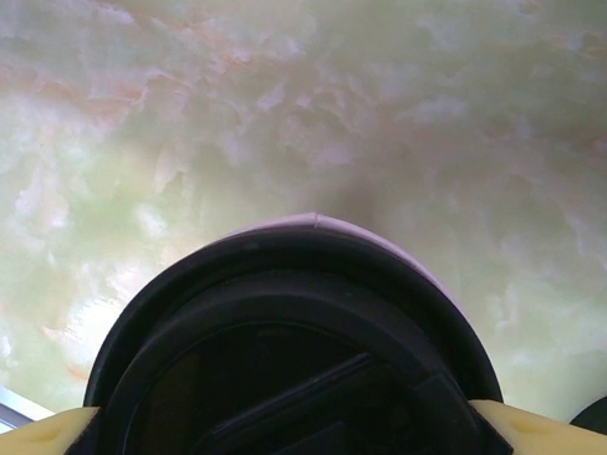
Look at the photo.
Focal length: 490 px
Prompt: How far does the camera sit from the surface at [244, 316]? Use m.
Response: Looks like 0.082 m.

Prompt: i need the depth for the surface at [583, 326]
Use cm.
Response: About 21.1 cm.

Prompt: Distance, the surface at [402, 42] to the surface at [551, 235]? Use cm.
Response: I'd say 10.4 cm.

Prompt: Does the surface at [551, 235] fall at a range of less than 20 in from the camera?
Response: yes

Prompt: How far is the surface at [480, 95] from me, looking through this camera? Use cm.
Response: It's 21.1 cm away.

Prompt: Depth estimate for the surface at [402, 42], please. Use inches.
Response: Around 8.4 in.

